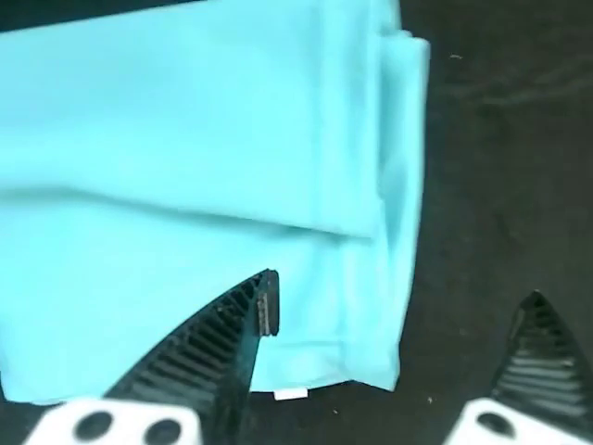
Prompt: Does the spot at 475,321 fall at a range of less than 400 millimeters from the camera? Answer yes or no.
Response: Yes.

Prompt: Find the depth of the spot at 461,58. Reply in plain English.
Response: Its depth is about 155 millimeters.

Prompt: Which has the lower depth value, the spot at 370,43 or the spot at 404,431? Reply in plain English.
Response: The nearer one is the spot at 370,43.

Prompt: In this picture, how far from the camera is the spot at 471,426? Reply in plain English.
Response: Looks like 73 millimeters.

